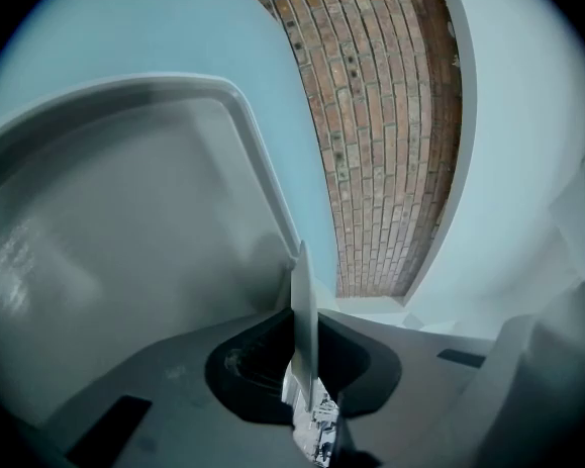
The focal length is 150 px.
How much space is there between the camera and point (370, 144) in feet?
1.919

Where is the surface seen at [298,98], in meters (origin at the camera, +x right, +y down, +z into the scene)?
(0.017, -0.422, 0.382)

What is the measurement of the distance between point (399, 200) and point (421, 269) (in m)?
0.685

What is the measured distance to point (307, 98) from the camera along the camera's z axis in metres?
0.509

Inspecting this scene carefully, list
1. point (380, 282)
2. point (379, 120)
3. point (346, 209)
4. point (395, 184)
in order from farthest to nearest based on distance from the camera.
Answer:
point (380, 282)
point (346, 209)
point (395, 184)
point (379, 120)

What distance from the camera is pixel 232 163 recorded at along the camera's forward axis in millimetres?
118

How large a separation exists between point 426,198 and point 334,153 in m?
0.586

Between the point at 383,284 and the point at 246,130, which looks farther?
the point at 383,284

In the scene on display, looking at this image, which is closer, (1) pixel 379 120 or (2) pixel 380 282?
(1) pixel 379 120

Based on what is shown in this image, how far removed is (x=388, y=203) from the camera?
767mm

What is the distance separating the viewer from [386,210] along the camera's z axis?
2.622 feet

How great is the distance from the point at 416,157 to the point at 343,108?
1.365 ft

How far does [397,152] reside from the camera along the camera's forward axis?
22.56 inches

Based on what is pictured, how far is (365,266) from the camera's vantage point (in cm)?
118.1

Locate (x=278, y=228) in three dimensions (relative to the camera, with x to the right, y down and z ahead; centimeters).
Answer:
(-1.6, -0.6, 17.2)

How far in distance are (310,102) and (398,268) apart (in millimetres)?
1325

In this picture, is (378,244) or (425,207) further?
(378,244)

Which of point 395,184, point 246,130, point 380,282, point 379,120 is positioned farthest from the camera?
point 380,282

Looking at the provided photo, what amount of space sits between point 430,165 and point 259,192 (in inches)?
34.67

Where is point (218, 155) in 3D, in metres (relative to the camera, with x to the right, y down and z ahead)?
(-0.052, -0.055, 0.095)

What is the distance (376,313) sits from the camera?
4.571 feet

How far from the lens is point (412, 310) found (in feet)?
4.416

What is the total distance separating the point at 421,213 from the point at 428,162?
1.062 ft
